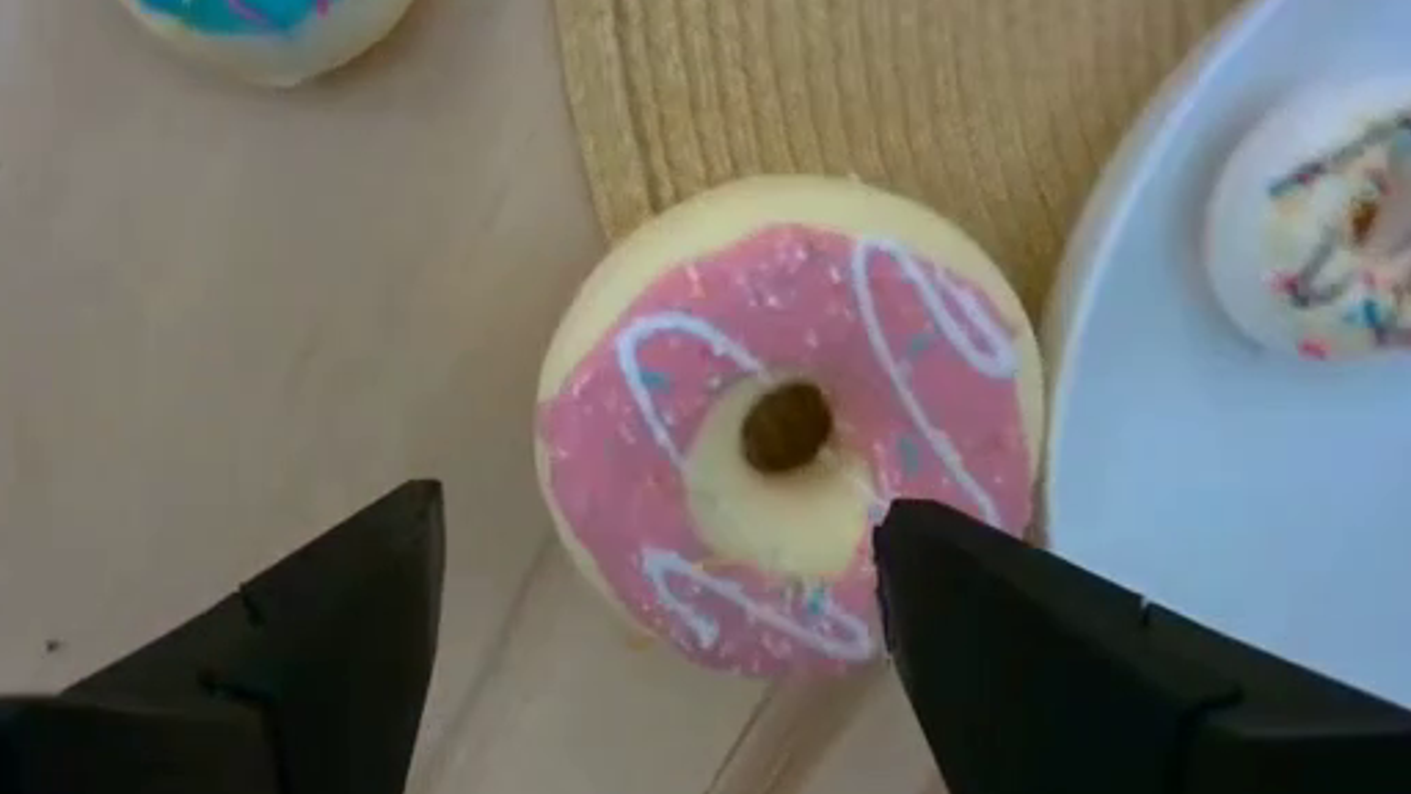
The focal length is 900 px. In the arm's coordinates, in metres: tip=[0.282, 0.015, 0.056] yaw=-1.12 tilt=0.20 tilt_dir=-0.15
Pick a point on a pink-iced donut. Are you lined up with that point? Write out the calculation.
Pink-iced donut: pixel (786, 428)
Spot straight below the gripper: (638, 469)
Error right in the image ≈ 0.028 m
Error up in the image ≈ 0.001 m
Image right, in the arm's axes = (cos(yaw), sin(yaw)) = (cos(-1.12), sin(-1.12)) = (0.436, -0.900)
Image up, in the arm's axes = (-sin(yaw), cos(yaw)) = (0.900, 0.436)
Move = error right * image right + error up * image up = 0.028 * (0.436, -0.900) + 0.001 * (0.900, 0.436) = (0.013, -0.025) m
Target = tip + move = (0.282, 0.015) + (0.013, -0.025) = (0.295, -0.010) m
Distance to move = sqrt(0.013^2 + (-0.025)^2) = 0.028 m
Lined up (within 0.02 m)? 0.028 >= 0.02, so no
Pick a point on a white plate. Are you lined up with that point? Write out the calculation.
White plate: pixel (1244, 442)
Spot straight below the gripper: (638, 469)
Error right in the image ≈ 0.113 m
Error up in the image ≈ -0.003 m
Image right, in the arm's axes = (cos(yaw), sin(yaw)) = (cos(-1.12), sin(-1.12)) = (0.436, -0.900)
Image up, in the arm's axes = (-sin(yaw), cos(yaw)) = (0.900, 0.436)
Move = error right * image right + error up * image up = 0.113 * (0.436, -0.900) + (-0.003) * (0.900, 0.436) = (0.047, -0.103) m
Target = tip + move = (0.282, 0.015) + (0.047, -0.103) = (0.329, -0.088) m
Distance to move = sqrt(0.047^2 + (-0.103)^2) = 0.113 m
Lined up (within 0.02 m)? 0.113 >= 0.02, so no
